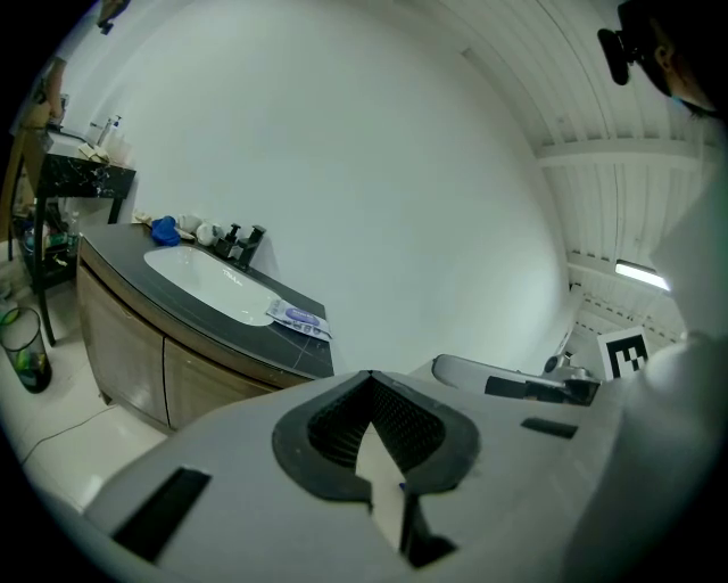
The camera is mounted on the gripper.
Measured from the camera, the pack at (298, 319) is 49 centimetres away.
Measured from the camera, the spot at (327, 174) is 63 centimetres away.
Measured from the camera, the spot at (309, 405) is 7 centimetres away.
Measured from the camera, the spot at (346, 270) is 79 centimetres away.
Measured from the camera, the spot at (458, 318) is 108 centimetres away.
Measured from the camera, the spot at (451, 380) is 12 centimetres away.
